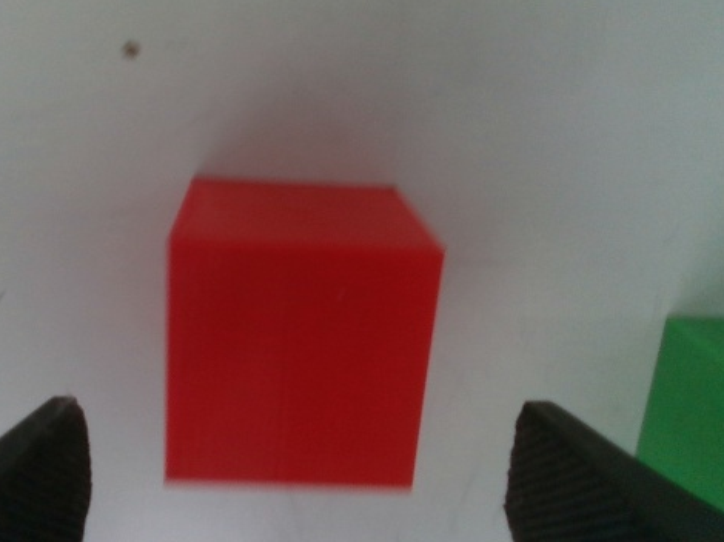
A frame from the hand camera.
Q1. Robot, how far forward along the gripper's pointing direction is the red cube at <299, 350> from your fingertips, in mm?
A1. Still 20 mm.

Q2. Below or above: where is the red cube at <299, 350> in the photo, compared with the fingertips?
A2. The red cube at <299, 350> appears above the fingertips in the photo.

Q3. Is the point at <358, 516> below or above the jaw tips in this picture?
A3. In the picture, the point at <358, 516> is below the jaw tips.

